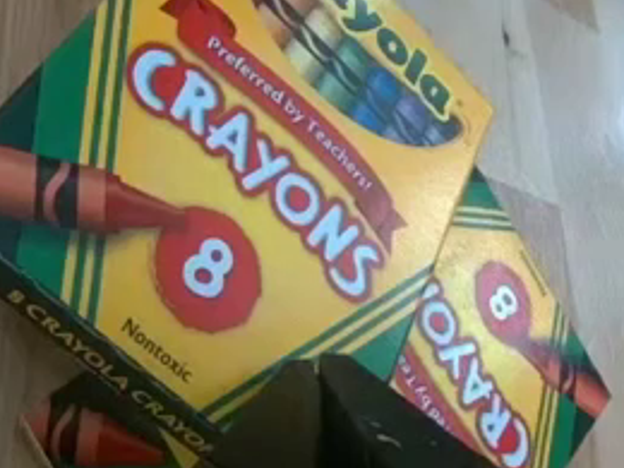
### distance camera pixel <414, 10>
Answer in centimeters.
Approx. 19.0 centimeters

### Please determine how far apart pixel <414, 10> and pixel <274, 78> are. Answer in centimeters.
Approx. 7.1 centimeters

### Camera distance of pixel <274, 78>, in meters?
Approx. 0.132 meters

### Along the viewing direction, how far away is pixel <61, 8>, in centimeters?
Approx. 12.1 centimeters

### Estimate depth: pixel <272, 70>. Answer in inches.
Approx. 5.2 inches

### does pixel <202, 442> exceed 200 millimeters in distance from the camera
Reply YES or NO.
NO

